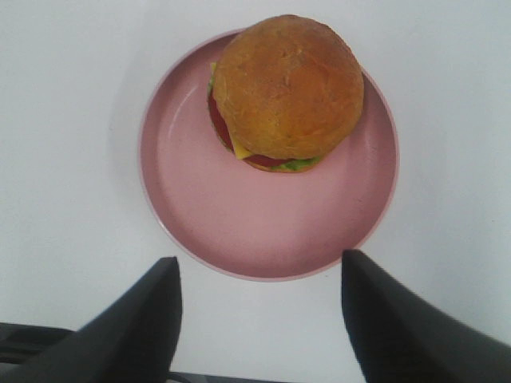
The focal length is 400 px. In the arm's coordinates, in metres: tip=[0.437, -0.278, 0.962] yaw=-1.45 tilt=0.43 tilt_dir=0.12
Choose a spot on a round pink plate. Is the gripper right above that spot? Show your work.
Round pink plate: at (263, 231)
Where the gripper would land: (249, 230)
Gap right in the image ≈ 0.013 m
Gap up in the image ≈ -0.002 m
Image right, in the arm's axes = (cos(yaw), sin(yaw)) = (cos(-1.45), sin(-1.45)) = (0.121, -0.993)
Image up, in the arm's axes = (-sin(yaw), cos(yaw)) = (0.993, 0.121)
Move = gap right × image right + gap up × image up = 0.013 × (0.121, -0.993) + (-0.002) × (0.993, 0.121) = (0.000, -0.013) m
Goal = tip + move = (0.437, -0.278) + (0.000, -0.013) = (0.437, -0.291) m
Distance to move = √(0.000² + (-0.013)²) = 0.013 m
Lined up (within 0.02 m)? 0.013 < 0.02, so yes
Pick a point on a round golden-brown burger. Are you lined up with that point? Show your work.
Round golden-brown burger: at (287, 89)
Where the gripper would land: (249, 230)
Gap right in the image ≈ 0.022 m
Gap up in the image ≈ 0.094 m
Image right, in the arm's axes = (cos(yaw), sin(yaw)) = (cos(-1.45), sin(-1.45)) = (0.121, -0.993)
Image up, in the arm's axes = (-sin(yaw), cos(yaw)) = (0.993, 0.121)
Move = gap right × image right + gap up × image up = 0.022 × (0.121, -0.993) + 0.094 × (0.993, 0.121) = (0.096, -0.010) m
Goal = tip + move = (0.437, -0.278) + (0.096, -0.010) = (0.533, -0.288) m
Distance to move = √(0.096² + (-0.010)²) = 0.097 m
Lined up (within 0.02 m)? 0.097 ≥ 0.02, so no
